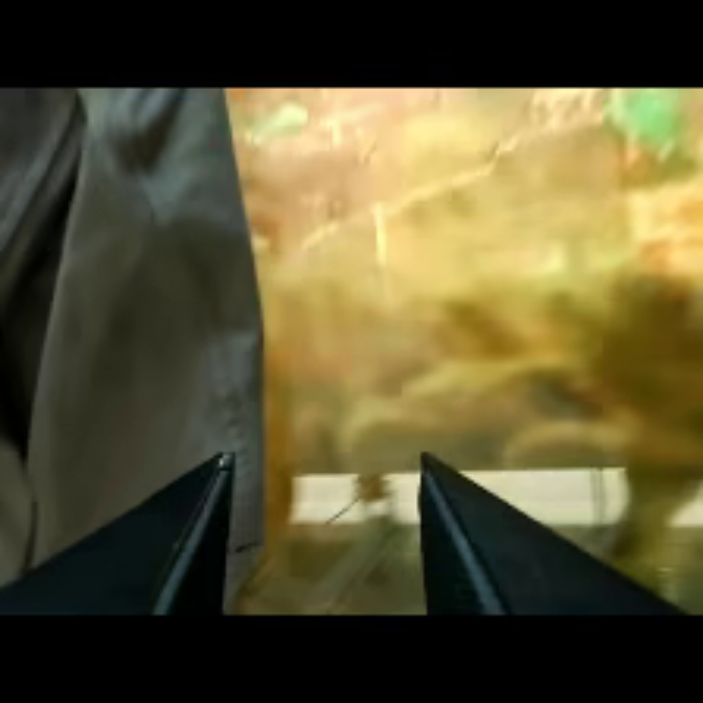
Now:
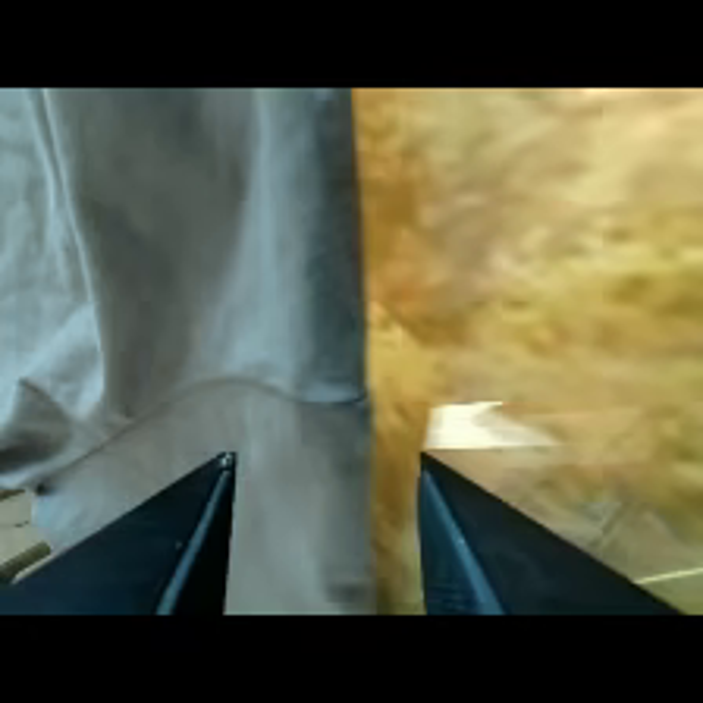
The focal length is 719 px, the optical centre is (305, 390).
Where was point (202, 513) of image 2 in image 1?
on the gripper
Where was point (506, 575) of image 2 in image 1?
on the gripper
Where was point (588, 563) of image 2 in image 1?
on the gripper
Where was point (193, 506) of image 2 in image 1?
on the gripper
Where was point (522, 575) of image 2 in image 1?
on the gripper
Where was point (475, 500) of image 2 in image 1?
on the gripper
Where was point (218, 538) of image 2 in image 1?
on the gripper
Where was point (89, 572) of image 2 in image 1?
on the gripper
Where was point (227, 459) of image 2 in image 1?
on the gripper
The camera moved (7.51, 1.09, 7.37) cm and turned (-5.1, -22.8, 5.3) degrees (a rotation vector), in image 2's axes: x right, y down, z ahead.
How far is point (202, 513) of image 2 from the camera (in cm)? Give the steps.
Match in image 1: it moves with the camera, so can't triangulate
Estimated depth ≈ 13.5 cm
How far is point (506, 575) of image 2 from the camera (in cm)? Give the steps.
Match in image 1: it moves with the camera, so can't triangulate
Estimated depth ≈ 11.0 cm
